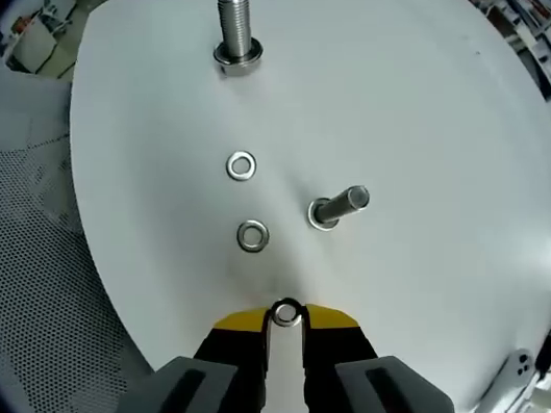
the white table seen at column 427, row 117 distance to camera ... 15.1cm
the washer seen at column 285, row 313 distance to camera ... 12.3cm
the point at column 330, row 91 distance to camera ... 14.8cm
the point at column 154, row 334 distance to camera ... 11.8cm
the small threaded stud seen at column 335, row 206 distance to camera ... 9.1cm
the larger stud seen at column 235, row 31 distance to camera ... 10.9cm
